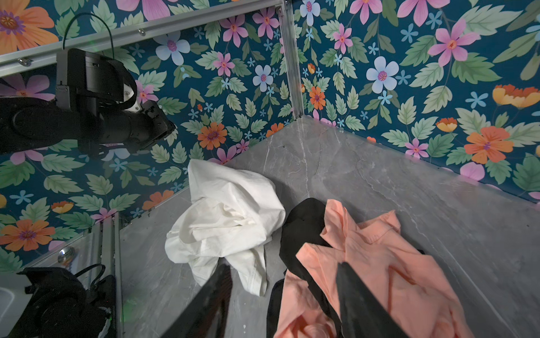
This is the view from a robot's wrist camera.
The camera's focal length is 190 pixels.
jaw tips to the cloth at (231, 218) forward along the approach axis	0.238 m.
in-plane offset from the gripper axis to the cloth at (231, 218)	Left 0.100 m, then down 0.182 m.
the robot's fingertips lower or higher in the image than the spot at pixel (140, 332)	Higher.
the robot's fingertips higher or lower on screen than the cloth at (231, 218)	Lower.
